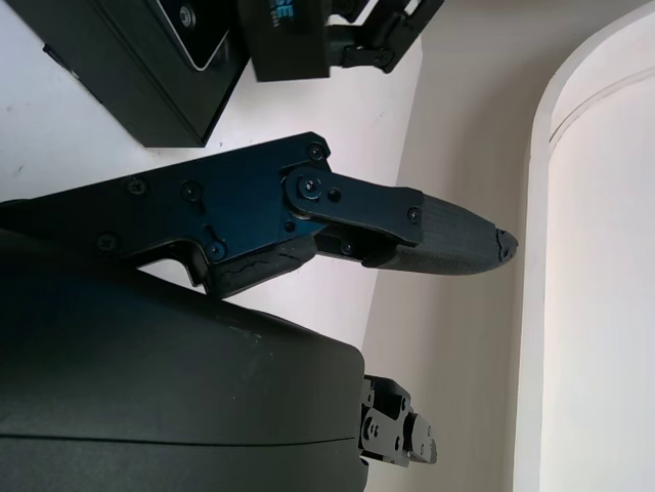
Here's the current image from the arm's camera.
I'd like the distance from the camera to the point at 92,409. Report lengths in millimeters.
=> Roughly 51 mm.
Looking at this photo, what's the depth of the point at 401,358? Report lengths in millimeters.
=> Roughly 639 mm.
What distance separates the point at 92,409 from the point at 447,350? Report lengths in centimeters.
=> Roughly 61.9 cm.
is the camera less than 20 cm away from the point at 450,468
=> No.
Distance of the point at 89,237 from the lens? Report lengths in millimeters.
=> Roughly 69 mm.
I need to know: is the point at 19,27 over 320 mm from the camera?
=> No.
